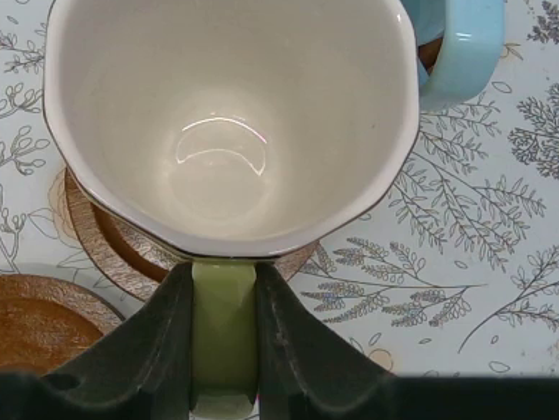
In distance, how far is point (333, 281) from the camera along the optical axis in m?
0.24

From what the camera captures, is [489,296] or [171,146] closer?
[171,146]

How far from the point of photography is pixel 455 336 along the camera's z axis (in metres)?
0.24

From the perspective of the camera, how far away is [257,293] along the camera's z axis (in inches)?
4.93

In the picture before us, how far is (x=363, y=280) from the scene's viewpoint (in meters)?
0.24

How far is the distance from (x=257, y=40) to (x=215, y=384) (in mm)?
89

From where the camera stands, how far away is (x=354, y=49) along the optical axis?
0.14 metres

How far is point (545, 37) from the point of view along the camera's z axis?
270 mm

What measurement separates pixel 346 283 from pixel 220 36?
12.6 centimetres

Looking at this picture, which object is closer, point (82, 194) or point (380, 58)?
point (380, 58)

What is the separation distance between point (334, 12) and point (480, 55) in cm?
3.9

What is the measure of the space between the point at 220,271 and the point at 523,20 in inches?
8.48

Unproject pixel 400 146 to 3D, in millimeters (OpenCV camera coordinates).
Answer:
(26, -14, 124)

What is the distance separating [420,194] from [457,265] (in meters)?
0.03

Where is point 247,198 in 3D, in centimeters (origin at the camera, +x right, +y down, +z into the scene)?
(-1.0, -0.4, 17.3)

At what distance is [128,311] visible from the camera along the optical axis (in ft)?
0.74

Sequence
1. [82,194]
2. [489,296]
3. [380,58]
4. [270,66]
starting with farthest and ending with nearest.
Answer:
[489,296] → [82,194] → [270,66] → [380,58]

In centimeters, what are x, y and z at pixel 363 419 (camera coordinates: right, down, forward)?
(0.5, 1.4, 3.7)

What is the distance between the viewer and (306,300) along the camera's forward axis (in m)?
0.24

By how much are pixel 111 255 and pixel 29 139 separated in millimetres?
64

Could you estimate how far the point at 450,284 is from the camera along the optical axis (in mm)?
246

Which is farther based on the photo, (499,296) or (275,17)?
(499,296)

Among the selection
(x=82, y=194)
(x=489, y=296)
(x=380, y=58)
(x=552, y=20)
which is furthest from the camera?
(x=552, y=20)
